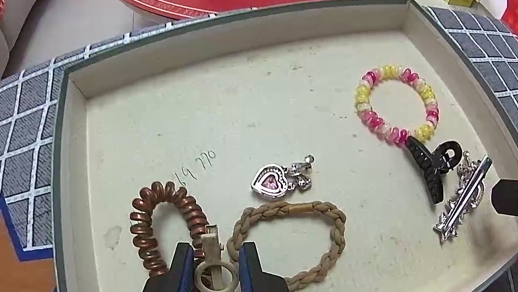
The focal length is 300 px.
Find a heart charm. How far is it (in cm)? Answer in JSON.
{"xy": [271, 182], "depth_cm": 15.5}
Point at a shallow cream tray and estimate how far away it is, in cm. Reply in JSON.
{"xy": [212, 100], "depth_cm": 18.9}
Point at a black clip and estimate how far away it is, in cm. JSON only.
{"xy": [438, 162], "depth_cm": 13.6}
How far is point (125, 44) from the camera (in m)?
0.181
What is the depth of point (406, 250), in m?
0.135
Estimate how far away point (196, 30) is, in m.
0.185
